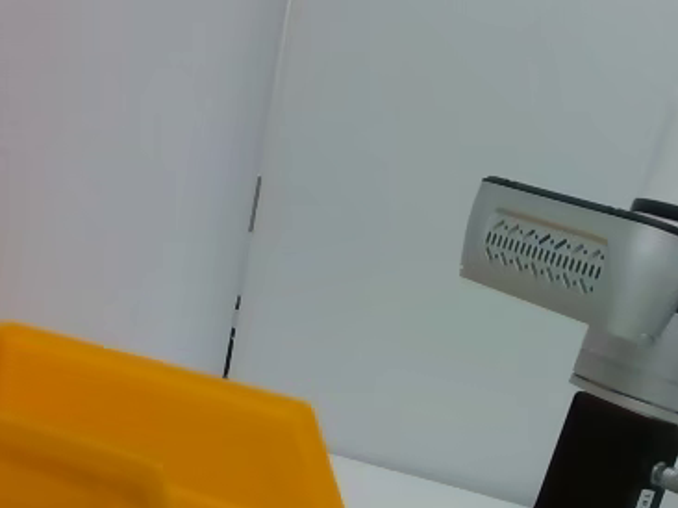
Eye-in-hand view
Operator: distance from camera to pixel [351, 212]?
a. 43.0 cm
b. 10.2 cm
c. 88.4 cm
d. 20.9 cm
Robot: c
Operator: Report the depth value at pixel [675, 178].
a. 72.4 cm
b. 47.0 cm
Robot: b
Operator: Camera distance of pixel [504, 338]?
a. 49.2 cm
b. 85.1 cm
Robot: b
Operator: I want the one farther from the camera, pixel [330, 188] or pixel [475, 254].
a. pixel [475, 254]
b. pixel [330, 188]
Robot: b
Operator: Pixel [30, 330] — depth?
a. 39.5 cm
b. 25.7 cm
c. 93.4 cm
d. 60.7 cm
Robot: d
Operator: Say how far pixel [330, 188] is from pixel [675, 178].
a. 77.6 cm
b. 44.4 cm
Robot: b
